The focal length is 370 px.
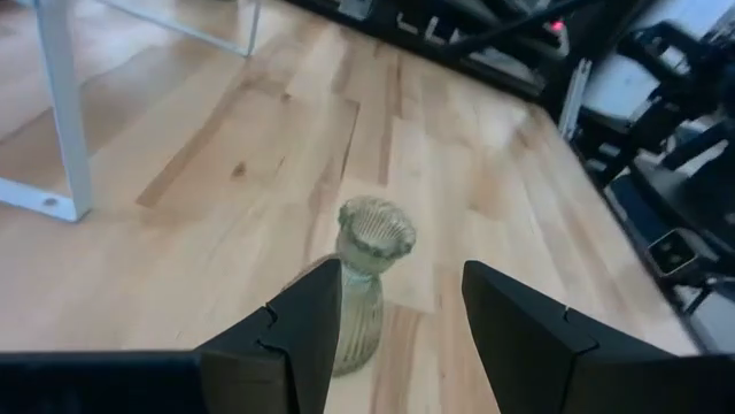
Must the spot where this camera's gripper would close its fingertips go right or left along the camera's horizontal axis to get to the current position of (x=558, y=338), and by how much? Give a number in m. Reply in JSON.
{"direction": "right", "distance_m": 0.022}

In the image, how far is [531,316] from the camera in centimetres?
7.1

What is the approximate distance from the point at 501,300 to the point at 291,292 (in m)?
0.05

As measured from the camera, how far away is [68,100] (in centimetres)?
17.7

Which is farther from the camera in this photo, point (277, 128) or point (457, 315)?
point (277, 128)

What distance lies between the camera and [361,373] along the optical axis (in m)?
0.20

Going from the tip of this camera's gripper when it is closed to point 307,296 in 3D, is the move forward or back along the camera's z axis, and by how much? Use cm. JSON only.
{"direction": "back", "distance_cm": 3.0}

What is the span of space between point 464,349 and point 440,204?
0.12 m

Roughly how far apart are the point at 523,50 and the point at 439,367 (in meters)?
0.81

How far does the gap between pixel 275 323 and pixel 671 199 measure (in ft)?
5.68

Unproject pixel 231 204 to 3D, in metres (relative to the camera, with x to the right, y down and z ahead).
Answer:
(-0.089, -0.004, 0.238)

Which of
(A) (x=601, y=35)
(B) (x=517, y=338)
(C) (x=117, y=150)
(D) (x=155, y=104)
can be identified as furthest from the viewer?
(A) (x=601, y=35)

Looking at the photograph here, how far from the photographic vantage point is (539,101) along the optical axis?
71.9cm

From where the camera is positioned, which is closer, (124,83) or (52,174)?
(52,174)

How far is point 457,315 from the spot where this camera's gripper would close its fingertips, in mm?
153

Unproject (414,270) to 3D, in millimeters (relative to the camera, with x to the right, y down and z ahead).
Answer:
(30, 42, 257)

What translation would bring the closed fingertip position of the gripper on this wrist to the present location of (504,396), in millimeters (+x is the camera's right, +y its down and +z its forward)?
(20, 22, -28)

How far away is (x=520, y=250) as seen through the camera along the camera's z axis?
31.4 centimetres

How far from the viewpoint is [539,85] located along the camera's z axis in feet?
2.48

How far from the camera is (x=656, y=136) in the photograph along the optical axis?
0.76 meters

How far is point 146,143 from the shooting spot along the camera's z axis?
24.5cm

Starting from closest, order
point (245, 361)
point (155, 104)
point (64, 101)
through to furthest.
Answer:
1. point (245, 361)
2. point (64, 101)
3. point (155, 104)

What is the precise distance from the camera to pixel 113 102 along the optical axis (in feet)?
0.85

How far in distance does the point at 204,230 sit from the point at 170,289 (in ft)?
0.13

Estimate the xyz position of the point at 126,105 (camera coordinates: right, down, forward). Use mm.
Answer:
(-173, -75, 262)

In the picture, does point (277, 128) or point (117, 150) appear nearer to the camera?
point (117, 150)

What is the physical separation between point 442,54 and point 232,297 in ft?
1.99
